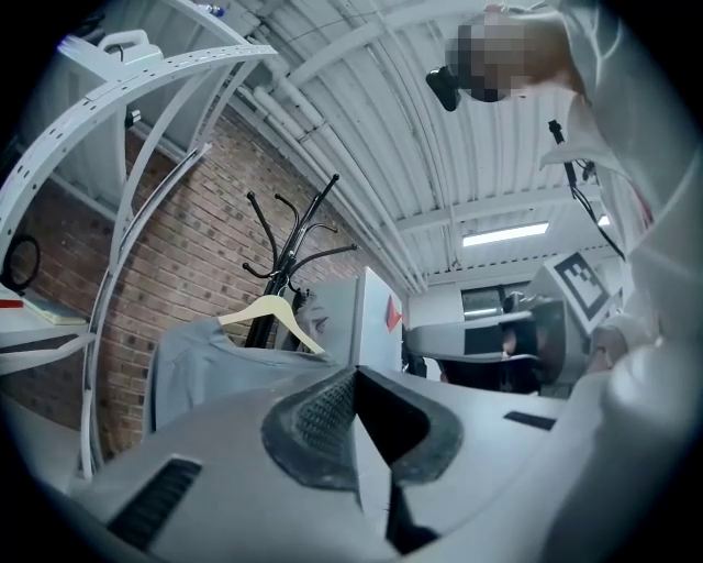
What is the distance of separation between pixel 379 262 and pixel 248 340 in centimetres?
230.5

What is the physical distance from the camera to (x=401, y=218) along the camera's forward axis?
2.225 m

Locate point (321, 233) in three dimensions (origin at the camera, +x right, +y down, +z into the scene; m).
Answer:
(-0.306, -0.453, 1.471)

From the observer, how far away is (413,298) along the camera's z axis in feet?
11.878

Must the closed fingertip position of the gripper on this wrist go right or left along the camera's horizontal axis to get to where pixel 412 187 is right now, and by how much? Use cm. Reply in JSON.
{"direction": "right", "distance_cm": 67.5}

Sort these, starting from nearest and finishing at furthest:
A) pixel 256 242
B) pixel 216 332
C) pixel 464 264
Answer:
1. pixel 216 332
2. pixel 256 242
3. pixel 464 264

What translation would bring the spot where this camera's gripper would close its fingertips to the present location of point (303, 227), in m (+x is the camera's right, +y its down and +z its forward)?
(-0.191, -0.255, 0.456)

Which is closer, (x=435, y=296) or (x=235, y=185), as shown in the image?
(x=235, y=185)

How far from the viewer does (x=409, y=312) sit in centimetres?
353.5

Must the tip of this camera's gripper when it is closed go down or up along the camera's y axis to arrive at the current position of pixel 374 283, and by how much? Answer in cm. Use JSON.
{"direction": "up", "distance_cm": 5.2}

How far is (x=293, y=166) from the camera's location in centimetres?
124.6

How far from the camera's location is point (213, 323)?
0.291 metres

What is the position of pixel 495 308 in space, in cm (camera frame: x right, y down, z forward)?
(298.6, 54.1, 286.7)

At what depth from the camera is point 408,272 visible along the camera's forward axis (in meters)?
2.723

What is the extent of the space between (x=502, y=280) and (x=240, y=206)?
4.403m

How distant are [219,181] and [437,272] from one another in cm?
385.1

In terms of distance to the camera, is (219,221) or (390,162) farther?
(390,162)

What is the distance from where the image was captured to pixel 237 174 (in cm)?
81.7

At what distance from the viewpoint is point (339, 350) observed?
2.050 ft

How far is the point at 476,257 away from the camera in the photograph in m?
2.818

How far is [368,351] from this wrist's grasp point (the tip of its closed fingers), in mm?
562

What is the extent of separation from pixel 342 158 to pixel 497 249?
3.051 m

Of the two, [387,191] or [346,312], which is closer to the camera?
[346,312]

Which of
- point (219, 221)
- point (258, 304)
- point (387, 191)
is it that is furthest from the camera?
point (387, 191)

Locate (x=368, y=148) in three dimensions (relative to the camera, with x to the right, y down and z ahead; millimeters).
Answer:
(138, -1338, 1389)

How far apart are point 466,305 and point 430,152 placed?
3082 millimetres

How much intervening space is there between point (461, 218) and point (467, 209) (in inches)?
5.22
